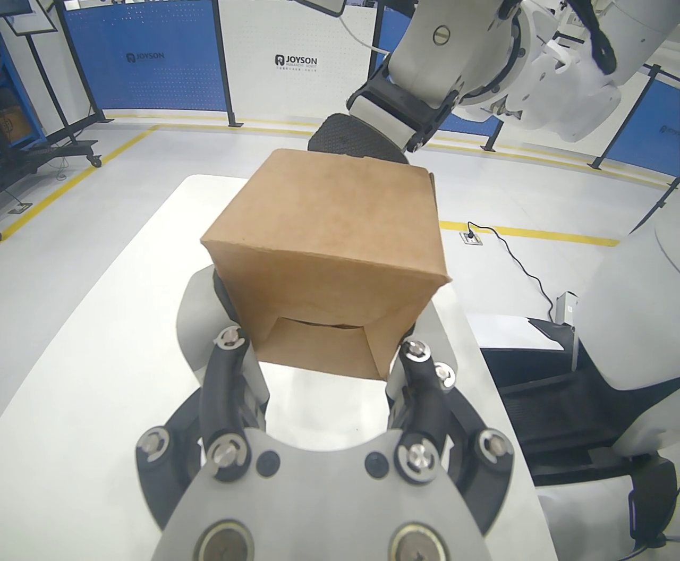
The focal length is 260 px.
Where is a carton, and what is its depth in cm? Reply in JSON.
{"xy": [329, 234], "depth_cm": 8.7}
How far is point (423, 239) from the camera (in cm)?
8.8
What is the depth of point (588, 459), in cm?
55.8
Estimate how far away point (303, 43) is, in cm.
220.3
